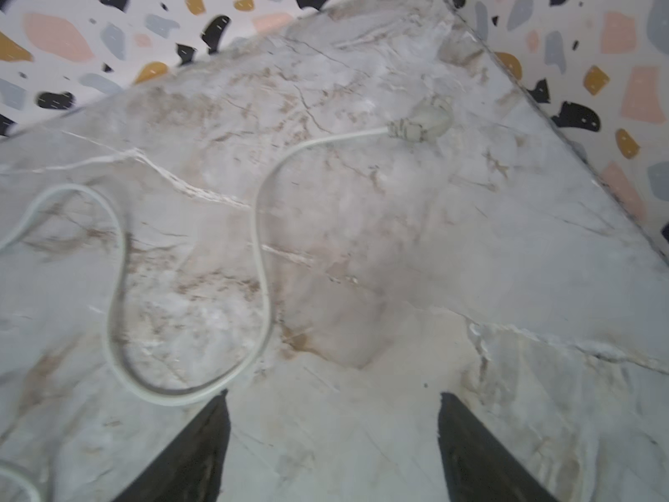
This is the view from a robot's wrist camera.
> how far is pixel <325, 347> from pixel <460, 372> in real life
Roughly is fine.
0.10 metres
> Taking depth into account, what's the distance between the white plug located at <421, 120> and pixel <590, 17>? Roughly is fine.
0.17 metres
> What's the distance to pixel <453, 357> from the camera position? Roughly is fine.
0.20 metres
